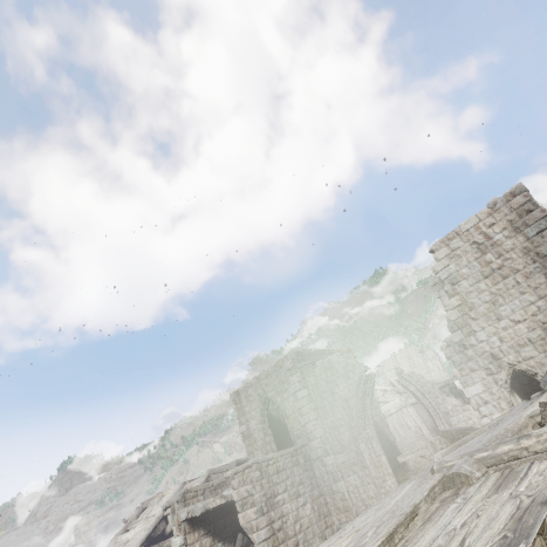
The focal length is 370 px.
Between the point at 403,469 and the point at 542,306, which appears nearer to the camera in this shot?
the point at 542,306

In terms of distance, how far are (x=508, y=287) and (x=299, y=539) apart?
13.4m

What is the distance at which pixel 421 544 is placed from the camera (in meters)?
2.38

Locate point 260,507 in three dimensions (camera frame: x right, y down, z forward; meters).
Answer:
(-0.48, 9.64, 15.10)

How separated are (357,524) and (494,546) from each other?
328 cm

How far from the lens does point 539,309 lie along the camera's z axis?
12858 millimetres

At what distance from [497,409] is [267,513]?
10.1 metres

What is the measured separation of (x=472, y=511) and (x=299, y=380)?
17.4 metres

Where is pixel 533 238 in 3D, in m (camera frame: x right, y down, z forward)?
(9.70, -1.27, 13.31)

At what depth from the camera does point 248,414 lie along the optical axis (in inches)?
866

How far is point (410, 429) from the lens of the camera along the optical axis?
27163 millimetres

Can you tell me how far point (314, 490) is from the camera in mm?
17367

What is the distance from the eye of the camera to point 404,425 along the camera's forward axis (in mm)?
27446

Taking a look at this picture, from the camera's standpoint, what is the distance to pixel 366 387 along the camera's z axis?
56.8 feet

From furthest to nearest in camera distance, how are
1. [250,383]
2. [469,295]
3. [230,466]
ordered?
[230,466] > [250,383] > [469,295]

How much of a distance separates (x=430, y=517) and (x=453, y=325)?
44.1 ft

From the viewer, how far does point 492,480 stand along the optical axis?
299 centimetres

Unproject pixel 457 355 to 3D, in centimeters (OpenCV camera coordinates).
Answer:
(751, 337, 1460)

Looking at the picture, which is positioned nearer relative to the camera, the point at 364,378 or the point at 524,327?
the point at 524,327

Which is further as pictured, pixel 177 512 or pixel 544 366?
pixel 177 512

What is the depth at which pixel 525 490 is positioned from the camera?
234cm

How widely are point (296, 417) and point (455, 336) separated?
362 inches

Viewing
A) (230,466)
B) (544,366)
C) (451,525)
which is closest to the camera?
(451,525)
